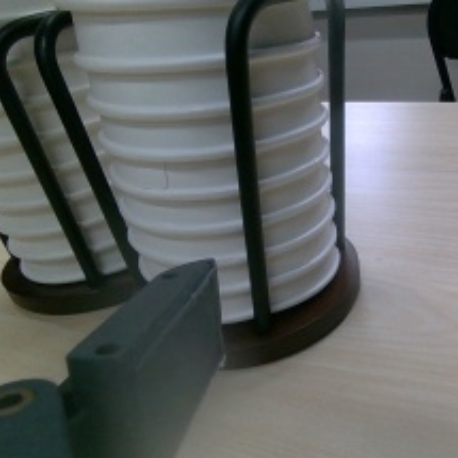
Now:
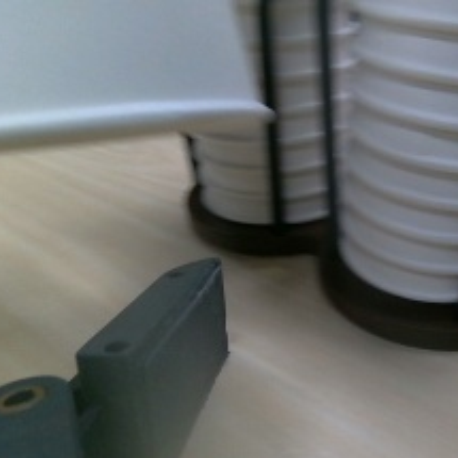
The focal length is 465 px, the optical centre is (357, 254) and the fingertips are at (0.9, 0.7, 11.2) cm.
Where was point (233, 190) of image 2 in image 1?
[40, 254]
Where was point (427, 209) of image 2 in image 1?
[192, 238]
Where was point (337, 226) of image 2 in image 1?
[139, 270]
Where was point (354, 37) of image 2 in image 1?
[88, 90]
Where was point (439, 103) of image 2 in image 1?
[164, 138]
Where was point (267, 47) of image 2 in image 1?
[23, 109]
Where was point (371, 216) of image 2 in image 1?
[152, 254]
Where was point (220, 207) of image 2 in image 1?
[38, 273]
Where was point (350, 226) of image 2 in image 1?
[144, 268]
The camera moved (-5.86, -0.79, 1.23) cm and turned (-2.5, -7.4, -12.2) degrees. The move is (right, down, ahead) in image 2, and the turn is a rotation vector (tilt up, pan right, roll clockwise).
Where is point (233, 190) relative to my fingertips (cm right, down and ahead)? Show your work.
Same point in image 1: (40, 254)
Lens distortion: small
Without the rotation = (40, 254) rotated by (2.5, 7.4, 12.2) degrees = (128, 178)
Shift in x = 128 - 233 = -105 px
Pixels from centre = 128 - 357 = -229 px
Depth = (focal length × move right - pixels from centre × move ahead) / shift = (465 × (-5.86) - (-229) × 1.23) / (-105) = (-2724.9 - (-281.67)) / (-105) = -2443.23 / (-105) = 23.3 cm
Right of the camera = (x - centre x) × depth / focal length = (233 - 357) × 23.3 / 465 = -6.2 cm
Down from the camera = (y - centre y) × depth / focal length = (190 - 254) × 23.3 / 465 = -3.2 cm
From the fingertips = (right, down, depth) - fingertips = (-6.2, -3.2, 23.3) - (0.9, 0.7, 11.2) = (-7.1, -3.9, 12.1) cm
Is that point where the fingertips would close? no
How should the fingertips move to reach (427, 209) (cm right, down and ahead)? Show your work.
Same point in image 1: (192, 238)
Lens distortion: small
Without the rotation = (192, 238) rotated by (2.5, 7.4, 12.2) degrees = (265, 191)
Shift in x = 265 - 427 = -162 px
Pixels from centre = 265 - 357 = -92 px
Depth = (focal length × move right - pixels from centre × move ahead) / shift = (465 × (-5.86) - (-92) × 1.23) / (-162) = (-2724.9 - (-113.16)) / (-162) = -2611.74 / (-162) = 16.1 cm
Right of the camera = (x - centre x) × depth / focal length = (427 - 357) × 16.1 / 465 = 2.4 cm
Down from the camera = (y - centre y) × depth / focal length = (209 - 254) × 16.1 / 465 = -1.6 cm
From the fingertips = (right, down, depth) - fingertips = (2.4, -1.6, 16.1) - (0.9, 0.7, 11.2) = (1.5, -2.3, 4.9) cm
Is that point where the fingertips would close? no
